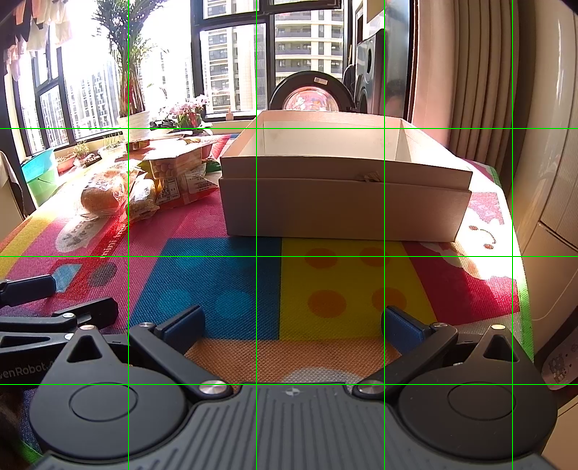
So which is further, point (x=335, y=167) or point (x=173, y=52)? point (x=173, y=52)
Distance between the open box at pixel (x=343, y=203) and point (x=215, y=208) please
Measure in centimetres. 13.3 centimeters
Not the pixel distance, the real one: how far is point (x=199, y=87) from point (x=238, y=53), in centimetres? 48.0 centimeters
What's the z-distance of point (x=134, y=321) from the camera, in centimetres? 14.8 centimeters
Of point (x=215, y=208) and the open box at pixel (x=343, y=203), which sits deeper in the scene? point (x=215, y=208)
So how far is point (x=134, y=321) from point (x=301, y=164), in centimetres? 15.3 centimeters
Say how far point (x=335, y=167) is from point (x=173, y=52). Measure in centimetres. 267.3 centimeters
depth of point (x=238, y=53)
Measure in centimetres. 189.8 centimeters
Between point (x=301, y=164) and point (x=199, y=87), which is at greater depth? point (x=199, y=87)
